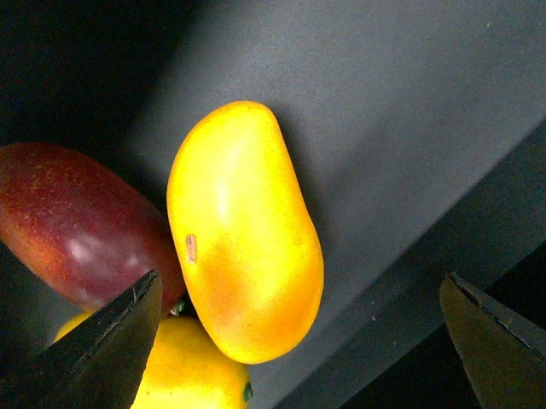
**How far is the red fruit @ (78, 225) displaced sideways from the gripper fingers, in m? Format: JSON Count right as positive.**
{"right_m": -0.091}

